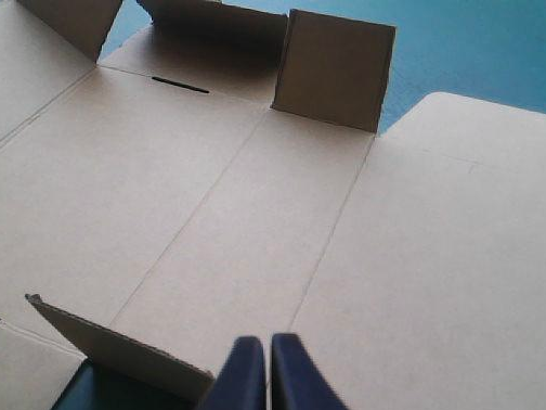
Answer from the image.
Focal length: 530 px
<question>So is the box located at 245,216 left of the fingers, or right of them?</question>
<answer>Left.</answer>
<question>How far must the end effector move forward until its tips are level with the box located at 245,216? (in centimeters)</question>
<answer>About 26.6 centimeters.</answer>
